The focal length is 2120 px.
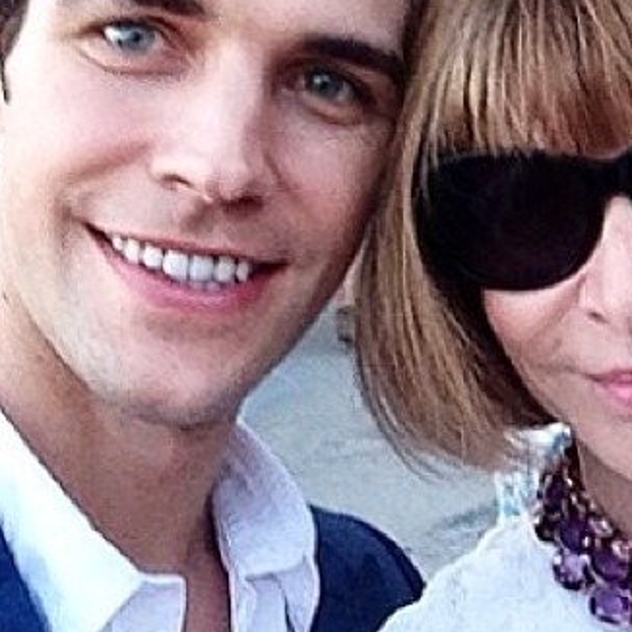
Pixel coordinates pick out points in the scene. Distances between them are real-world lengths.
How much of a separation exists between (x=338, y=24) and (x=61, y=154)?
243 millimetres

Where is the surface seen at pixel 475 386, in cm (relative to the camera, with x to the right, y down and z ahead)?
(13, 6, 170)

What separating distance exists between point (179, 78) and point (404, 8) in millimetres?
206

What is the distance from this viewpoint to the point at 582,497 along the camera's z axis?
1676 mm

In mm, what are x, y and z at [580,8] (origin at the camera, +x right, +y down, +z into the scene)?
(191, -222, 1529)

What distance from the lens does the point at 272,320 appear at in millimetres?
1724

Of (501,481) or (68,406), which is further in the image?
(501,481)

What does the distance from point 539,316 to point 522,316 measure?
16 millimetres

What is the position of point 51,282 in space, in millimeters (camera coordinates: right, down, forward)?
(-211, -27, 1702)

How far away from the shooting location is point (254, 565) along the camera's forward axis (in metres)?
1.85

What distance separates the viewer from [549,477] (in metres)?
1.72

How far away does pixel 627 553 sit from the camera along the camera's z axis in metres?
1.63

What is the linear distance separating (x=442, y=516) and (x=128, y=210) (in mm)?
3847

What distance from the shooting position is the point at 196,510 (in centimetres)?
184

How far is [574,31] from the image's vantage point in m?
1.52

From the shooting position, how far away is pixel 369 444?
244 inches

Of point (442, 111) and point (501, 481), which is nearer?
point (442, 111)

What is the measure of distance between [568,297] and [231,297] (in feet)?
0.95

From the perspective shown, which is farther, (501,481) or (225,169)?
(501,481)

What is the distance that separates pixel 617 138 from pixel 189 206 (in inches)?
13.5

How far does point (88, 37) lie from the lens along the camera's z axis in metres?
1.70
